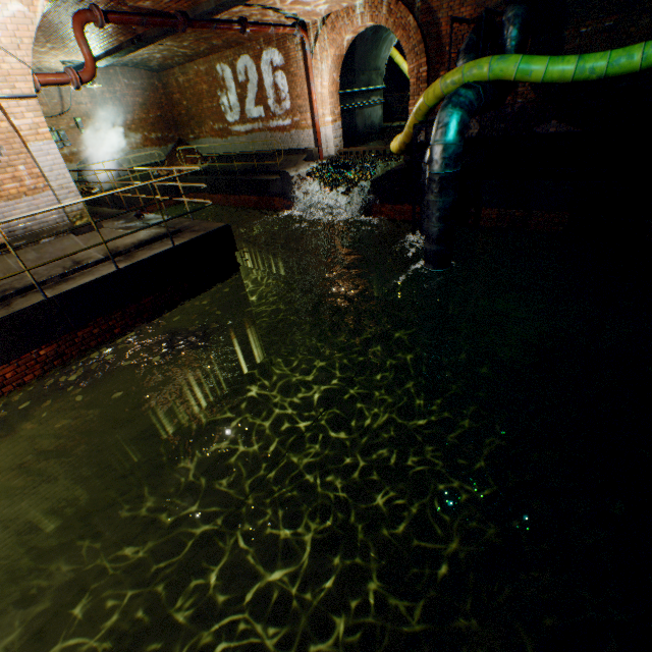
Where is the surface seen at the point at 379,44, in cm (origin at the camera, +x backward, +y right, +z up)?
(-1379, 226, 1191)

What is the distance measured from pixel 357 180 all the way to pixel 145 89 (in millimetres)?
13047

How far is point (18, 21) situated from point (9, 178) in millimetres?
2651

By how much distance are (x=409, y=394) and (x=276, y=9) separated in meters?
12.6

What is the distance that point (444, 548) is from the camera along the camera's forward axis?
6.41m

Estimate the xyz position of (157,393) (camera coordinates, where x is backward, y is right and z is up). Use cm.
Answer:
(-774, -400, -161)

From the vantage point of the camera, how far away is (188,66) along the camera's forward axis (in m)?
15.2

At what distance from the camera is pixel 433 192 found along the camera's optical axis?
638 cm

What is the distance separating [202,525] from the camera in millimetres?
7141

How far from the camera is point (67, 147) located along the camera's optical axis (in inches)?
575

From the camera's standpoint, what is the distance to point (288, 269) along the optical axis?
1498 cm

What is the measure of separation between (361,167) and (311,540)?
1289 centimetres

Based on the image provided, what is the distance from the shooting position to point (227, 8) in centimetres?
776

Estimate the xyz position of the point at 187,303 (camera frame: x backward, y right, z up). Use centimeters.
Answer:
(-777, -329, 55)

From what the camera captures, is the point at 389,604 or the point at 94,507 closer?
the point at 389,604

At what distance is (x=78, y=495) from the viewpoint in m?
6.89

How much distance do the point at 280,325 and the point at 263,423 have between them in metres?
5.09

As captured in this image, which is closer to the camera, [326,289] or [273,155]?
[326,289]

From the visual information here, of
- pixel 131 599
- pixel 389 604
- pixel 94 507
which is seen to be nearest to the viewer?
pixel 389 604

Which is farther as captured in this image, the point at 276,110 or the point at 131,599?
the point at 276,110

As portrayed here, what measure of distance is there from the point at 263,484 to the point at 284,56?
14.6m

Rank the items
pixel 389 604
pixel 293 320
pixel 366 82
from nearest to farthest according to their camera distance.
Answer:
1. pixel 389 604
2. pixel 293 320
3. pixel 366 82

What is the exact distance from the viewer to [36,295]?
229 inches
